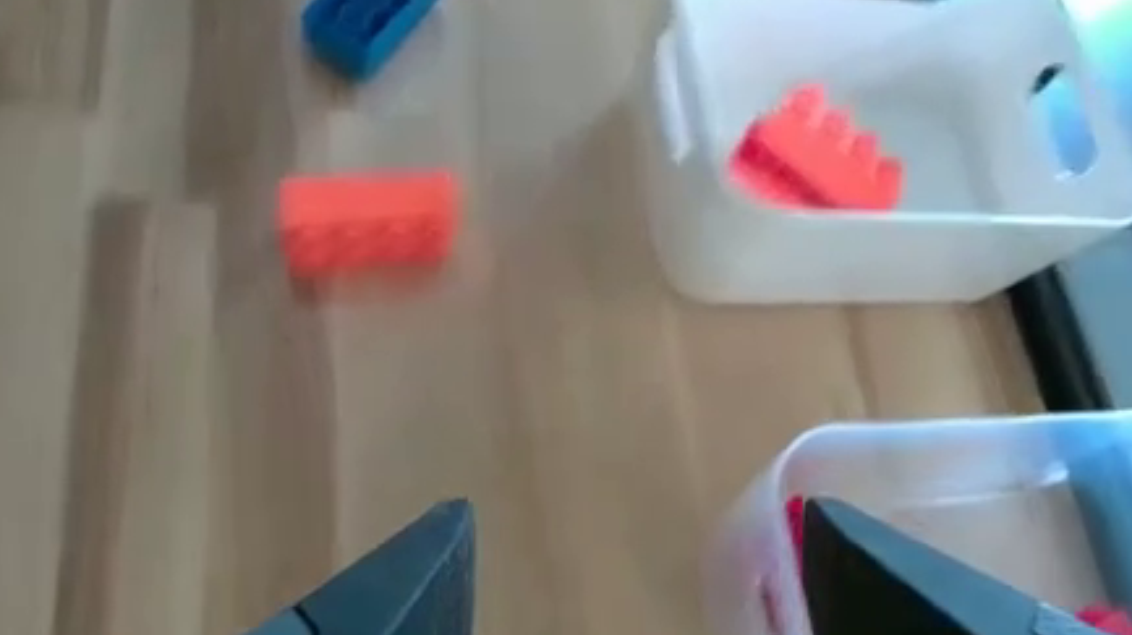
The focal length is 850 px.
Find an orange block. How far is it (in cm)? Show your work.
Location: (369, 218)
Endpoints: (278, 227), (455, 219)
Size in the image = √((455 − 278)² + (227 − 219)²) = 177 px
Real size ≈ 6.5 cm
Distance = focal length × real size / size in the image = 850 × 6.5 / 177 = 31.2 cm
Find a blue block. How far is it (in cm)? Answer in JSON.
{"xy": [375, 3], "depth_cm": 35.9}
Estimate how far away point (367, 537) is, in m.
0.297
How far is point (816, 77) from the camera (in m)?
0.417
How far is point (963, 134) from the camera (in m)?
0.448
